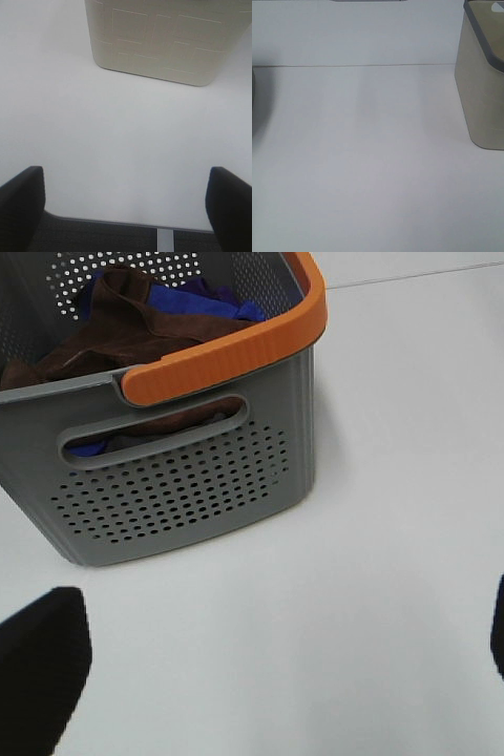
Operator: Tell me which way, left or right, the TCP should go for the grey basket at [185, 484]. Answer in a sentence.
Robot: To center on the grey basket at [185, 484], the arm must translate left.
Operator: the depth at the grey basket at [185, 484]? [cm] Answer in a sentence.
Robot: In camera coordinates, the grey basket at [185, 484] has a depth of 37.7 cm.
